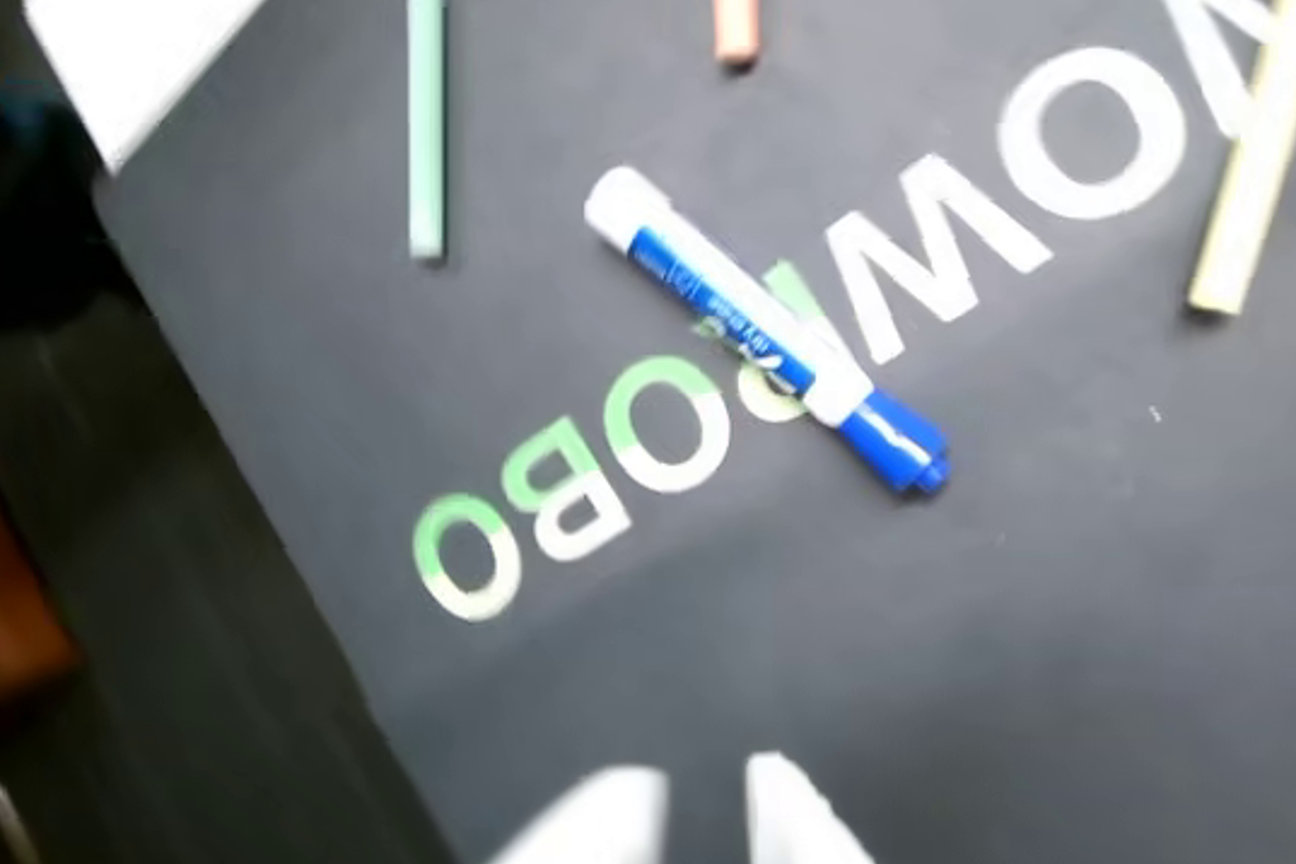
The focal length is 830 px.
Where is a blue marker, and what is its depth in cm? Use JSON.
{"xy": [766, 327], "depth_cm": 21.8}
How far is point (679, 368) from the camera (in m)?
0.244
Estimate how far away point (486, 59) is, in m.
0.255
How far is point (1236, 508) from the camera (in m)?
0.202
